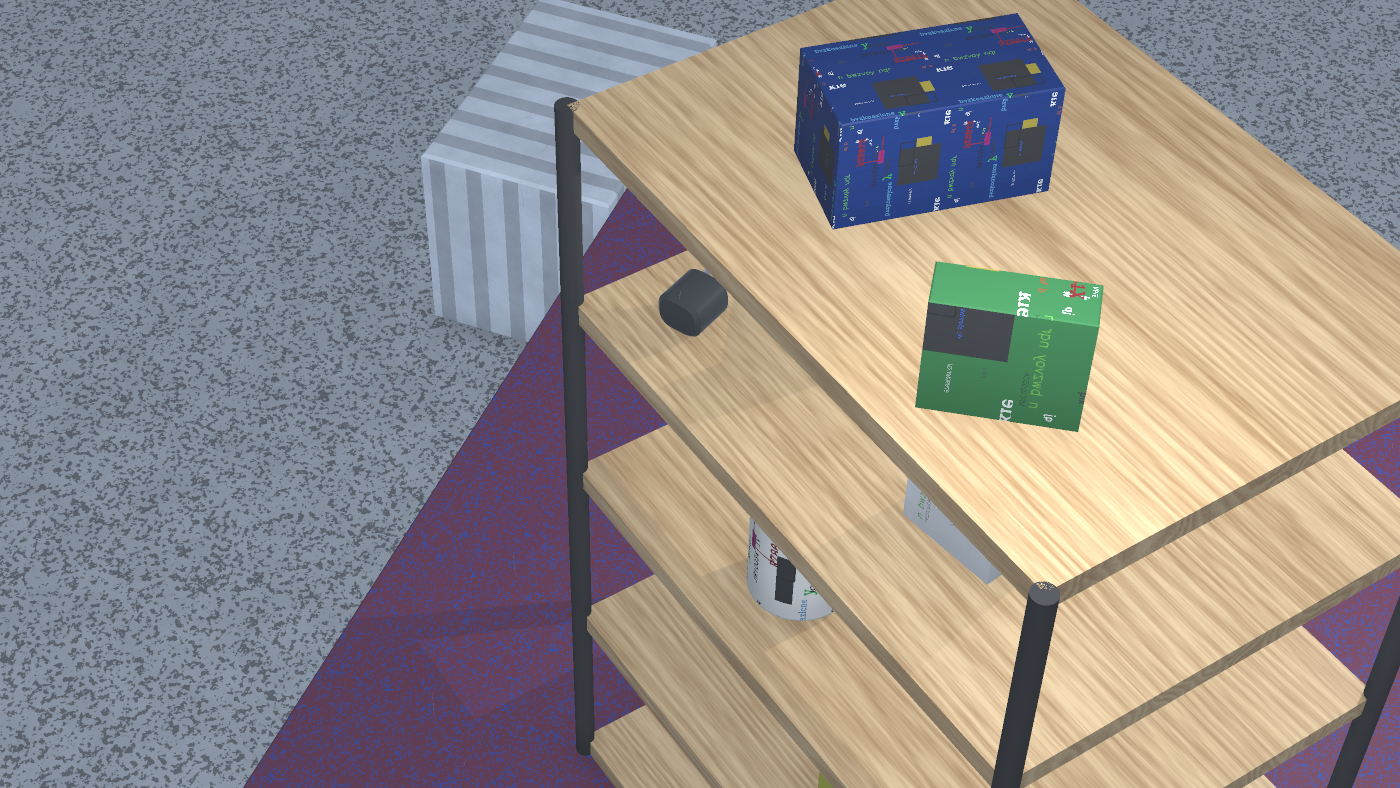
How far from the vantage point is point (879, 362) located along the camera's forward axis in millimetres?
1137

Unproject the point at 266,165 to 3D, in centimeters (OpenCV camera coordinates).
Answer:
(-62.9, -33.2, 327.8)

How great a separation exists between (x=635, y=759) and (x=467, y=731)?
135mm

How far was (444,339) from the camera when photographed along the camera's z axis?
3033mm

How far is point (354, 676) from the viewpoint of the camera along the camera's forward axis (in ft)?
5.786

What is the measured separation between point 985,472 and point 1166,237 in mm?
205

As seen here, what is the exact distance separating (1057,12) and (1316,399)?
13.12 inches

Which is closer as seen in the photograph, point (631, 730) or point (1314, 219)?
point (1314, 219)

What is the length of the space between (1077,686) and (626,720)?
1.967 ft

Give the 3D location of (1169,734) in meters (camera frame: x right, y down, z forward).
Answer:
(0.281, 0.204, 1.351)

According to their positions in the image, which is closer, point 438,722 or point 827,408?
point 827,408

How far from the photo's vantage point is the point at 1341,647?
180.2 centimetres

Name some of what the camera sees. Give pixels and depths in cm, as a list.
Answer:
- plug (693,302): 134.7 cm

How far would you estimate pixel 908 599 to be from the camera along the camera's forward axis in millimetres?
1225

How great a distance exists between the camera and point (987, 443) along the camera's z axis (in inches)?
43.29

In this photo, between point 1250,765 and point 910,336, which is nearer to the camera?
point 910,336

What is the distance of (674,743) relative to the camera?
5.599ft

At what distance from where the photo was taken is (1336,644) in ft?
5.919
